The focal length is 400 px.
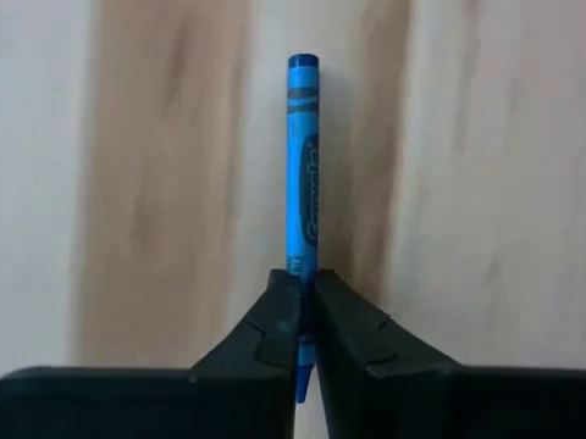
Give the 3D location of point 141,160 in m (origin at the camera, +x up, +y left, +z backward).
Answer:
(0.016, 0.042, -0.107)

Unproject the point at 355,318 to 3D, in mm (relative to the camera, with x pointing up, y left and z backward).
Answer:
(-19, -12, -76)

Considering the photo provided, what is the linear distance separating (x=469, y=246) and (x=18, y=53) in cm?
13.7

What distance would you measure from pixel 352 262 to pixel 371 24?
6.6 centimetres

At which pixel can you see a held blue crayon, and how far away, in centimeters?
(302, 183), 9.8 centimeters

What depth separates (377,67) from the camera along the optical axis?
11.1 cm

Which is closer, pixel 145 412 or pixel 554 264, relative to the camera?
pixel 145 412

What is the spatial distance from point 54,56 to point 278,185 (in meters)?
0.071

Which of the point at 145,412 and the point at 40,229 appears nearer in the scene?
the point at 145,412

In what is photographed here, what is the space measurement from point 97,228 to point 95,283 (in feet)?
0.051

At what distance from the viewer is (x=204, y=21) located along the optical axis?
0.350ft

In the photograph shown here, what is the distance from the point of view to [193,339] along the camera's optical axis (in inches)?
4.37

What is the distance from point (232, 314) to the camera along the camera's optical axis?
111 millimetres

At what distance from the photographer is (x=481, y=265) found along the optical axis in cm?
11.6

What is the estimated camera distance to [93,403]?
33 millimetres

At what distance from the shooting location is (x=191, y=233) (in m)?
0.109

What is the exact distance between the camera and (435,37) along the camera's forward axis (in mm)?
111
